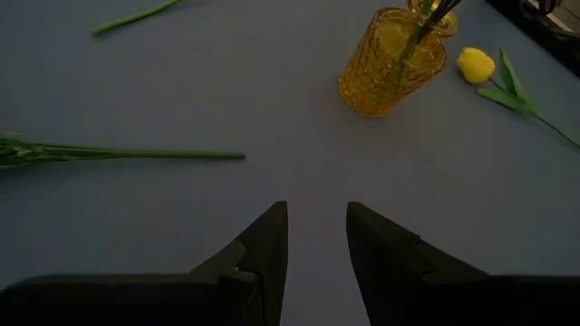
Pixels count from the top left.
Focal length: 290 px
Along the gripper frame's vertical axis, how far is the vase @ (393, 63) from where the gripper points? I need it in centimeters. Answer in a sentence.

For the arm to point straight at the vase @ (393, 63), its up/down shift in the gripper's frame is 5.3 cm up.

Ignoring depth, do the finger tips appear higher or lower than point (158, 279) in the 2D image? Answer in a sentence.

The finger tips are higher in the 2D image.

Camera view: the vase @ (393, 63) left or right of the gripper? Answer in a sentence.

With the gripper as reference, the vase @ (393, 63) sits to the right.

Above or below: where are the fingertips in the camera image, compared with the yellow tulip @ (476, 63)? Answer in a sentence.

The fingertips appear below the yellow tulip @ (476, 63) in the camera image.

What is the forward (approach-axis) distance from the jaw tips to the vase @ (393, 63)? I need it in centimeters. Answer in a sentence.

Counting only the direction the gripper points, the vase @ (393, 63) is ahead of the jaw tips by 15.7 cm.

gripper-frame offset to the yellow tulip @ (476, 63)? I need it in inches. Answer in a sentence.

The hand-frame displacement from the fingertips to the yellow tulip @ (476, 63) is 9.0 in right, 2.1 in up and 12.0 in forward.

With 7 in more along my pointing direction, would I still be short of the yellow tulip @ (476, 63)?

Yes.

